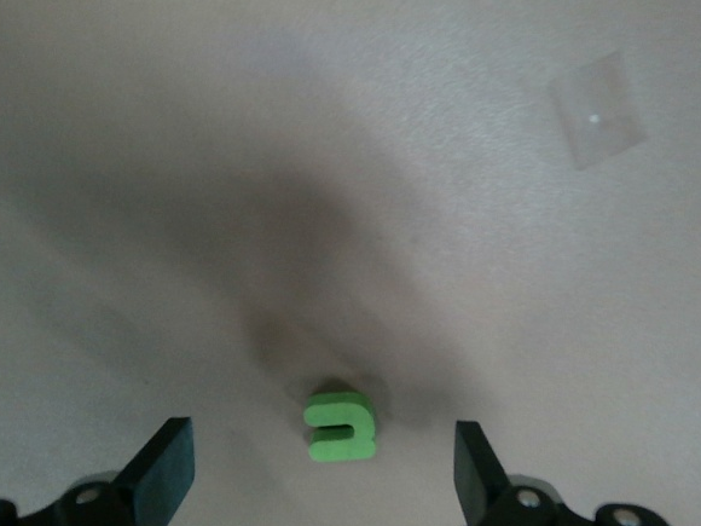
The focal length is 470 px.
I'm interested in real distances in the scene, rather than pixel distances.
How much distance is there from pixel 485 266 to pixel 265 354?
83mm

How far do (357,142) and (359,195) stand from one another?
1.7cm

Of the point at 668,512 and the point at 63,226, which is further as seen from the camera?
the point at 668,512

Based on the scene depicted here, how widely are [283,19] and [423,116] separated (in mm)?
52

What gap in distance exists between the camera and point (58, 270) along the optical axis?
0.160 metres

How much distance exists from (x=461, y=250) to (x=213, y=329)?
90 millimetres

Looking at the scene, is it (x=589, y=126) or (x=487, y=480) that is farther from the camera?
(x=589, y=126)

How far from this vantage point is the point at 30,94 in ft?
0.481

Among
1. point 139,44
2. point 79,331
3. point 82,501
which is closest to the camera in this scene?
point 82,501

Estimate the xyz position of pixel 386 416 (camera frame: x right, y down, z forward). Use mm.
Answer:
(13, 57, 172)

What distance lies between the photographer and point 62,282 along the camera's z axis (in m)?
0.161

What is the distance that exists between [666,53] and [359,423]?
0.156 meters

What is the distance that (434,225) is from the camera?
0.511 feet

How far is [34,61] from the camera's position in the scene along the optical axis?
0.145m

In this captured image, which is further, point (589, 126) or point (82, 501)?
point (589, 126)

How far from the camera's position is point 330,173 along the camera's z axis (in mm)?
152

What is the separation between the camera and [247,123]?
149 mm

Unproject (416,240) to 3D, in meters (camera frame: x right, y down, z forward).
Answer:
(0.022, -0.008, 0.157)

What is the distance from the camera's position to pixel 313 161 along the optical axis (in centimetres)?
15.1

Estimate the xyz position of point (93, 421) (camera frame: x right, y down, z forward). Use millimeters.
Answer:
(-95, 58, 173)

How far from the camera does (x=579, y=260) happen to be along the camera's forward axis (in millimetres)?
158

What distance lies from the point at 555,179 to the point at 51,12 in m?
0.165

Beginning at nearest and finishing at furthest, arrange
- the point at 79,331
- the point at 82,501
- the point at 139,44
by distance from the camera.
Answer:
the point at 82,501 < the point at 139,44 < the point at 79,331
